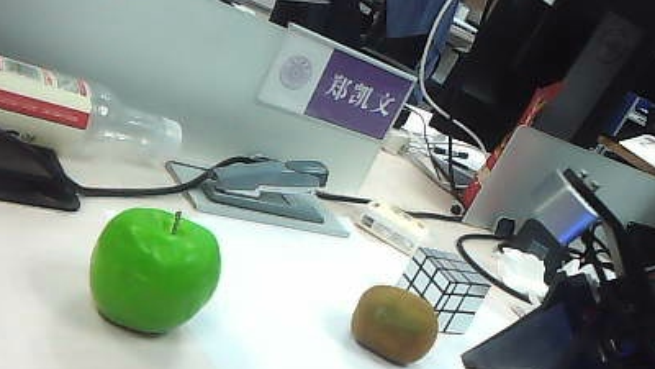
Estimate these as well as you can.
In the real world, how wide is the apple at pixel [154, 261]? [meters]
=> 0.078 m
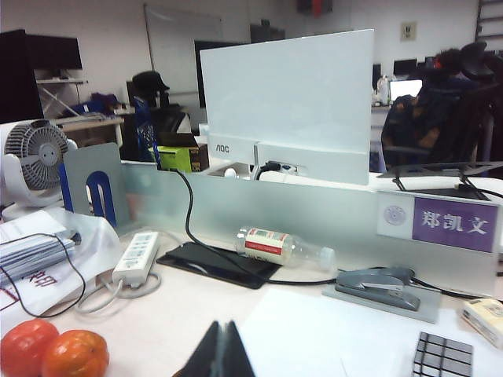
In the real world, how wide is the plastic bottle at pixel [278, 247]? [meters]
=> 0.062 m
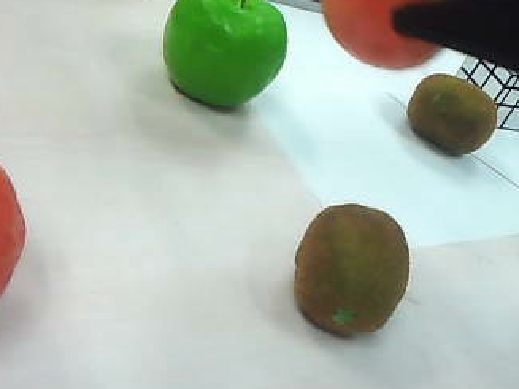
In the real world, how wide is the kiwi at pixel [353, 261]? [meters]
=> 0.056 m
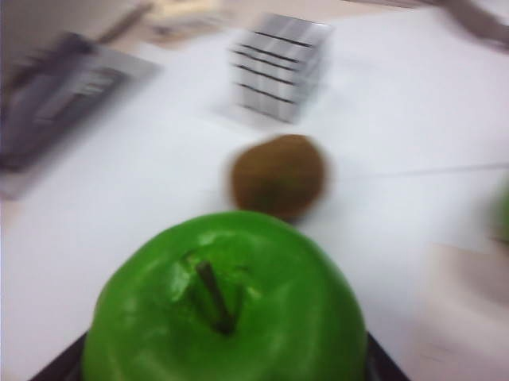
In the real world, how wide is the black-and-white cube at pixel [278, 65]? [meters]
=> 0.074 m
